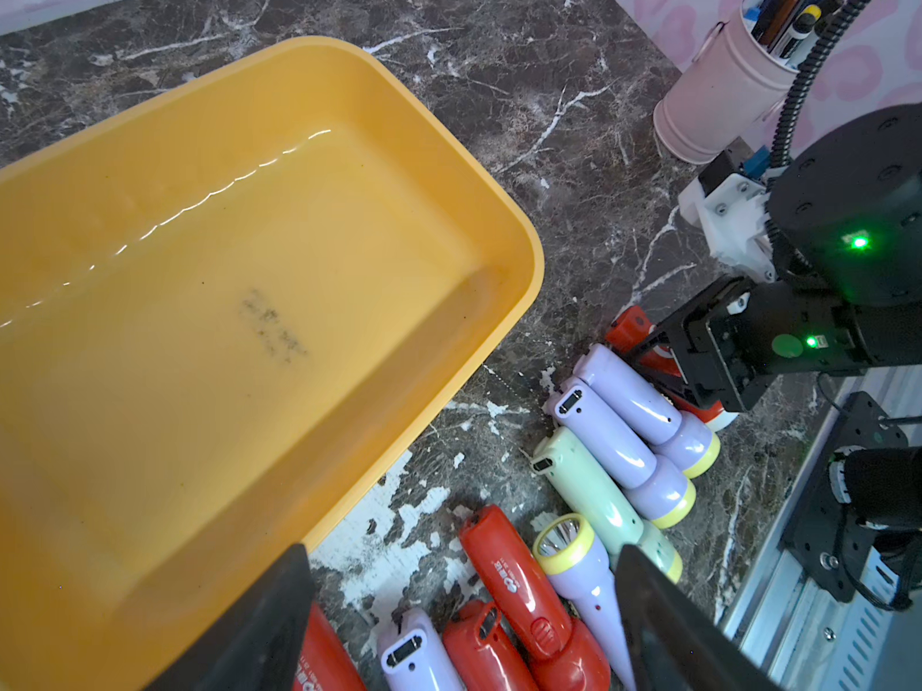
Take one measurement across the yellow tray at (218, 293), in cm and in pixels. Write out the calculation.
Actual size: about 24.7 cm
Edges: (11, 165), (317, 543)
Size in the image = sqrt((317 - 11)^2 + (543 - 165)^2) = 486 px
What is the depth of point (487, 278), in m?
0.338
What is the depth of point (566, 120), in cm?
42.5
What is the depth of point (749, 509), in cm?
34.7
